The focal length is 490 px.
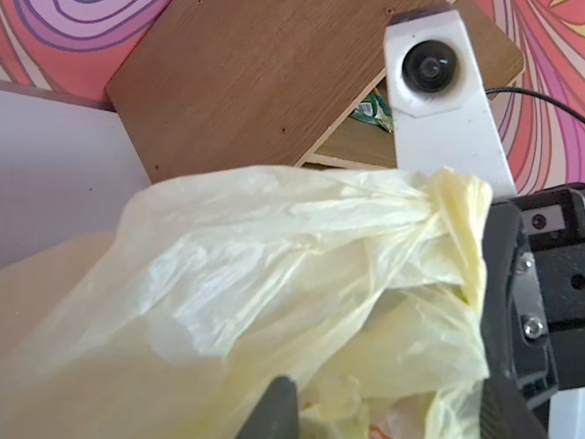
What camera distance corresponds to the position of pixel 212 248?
0.121 m

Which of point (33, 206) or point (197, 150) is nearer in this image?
point (33, 206)

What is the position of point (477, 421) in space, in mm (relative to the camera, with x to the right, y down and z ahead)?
(43, 43, 117)

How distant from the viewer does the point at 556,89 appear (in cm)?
67.4

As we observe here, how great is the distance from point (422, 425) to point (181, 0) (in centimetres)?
57.1

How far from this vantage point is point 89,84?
0.638 m

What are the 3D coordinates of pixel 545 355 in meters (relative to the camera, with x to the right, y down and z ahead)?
(0.090, 0.045, 0.171)

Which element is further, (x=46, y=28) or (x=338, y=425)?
(x=46, y=28)

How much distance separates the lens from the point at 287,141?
497 mm

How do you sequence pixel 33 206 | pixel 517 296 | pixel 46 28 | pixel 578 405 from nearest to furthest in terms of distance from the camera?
1. pixel 517 296
2. pixel 578 405
3. pixel 33 206
4. pixel 46 28

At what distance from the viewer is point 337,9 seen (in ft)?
1.516

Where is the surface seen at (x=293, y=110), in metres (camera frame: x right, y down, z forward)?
(0.003, -0.104, 0.493)

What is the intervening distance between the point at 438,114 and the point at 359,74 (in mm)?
286

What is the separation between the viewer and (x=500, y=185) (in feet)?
0.592

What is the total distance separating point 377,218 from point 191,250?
44 millimetres

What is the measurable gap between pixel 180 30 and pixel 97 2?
8.7 centimetres

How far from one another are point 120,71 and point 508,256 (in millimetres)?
589

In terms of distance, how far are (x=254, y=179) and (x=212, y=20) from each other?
0.477 metres

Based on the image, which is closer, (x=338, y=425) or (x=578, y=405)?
(x=338, y=425)

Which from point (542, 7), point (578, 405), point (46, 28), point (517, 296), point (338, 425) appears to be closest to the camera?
point (338, 425)

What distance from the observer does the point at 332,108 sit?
18.38 inches

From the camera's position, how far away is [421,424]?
0.117 meters

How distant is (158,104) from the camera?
601 mm
